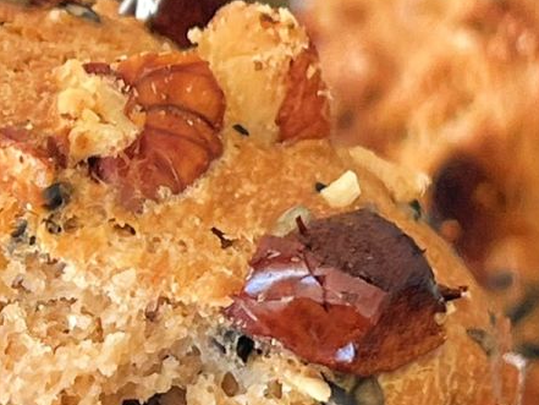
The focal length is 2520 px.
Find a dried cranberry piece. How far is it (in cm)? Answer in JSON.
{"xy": [345, 294], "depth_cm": 14.1}
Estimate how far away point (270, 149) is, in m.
0.150
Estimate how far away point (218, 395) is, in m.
0.146
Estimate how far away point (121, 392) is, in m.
0.148
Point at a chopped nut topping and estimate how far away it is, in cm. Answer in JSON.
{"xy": [165, 127], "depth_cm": 14.6}
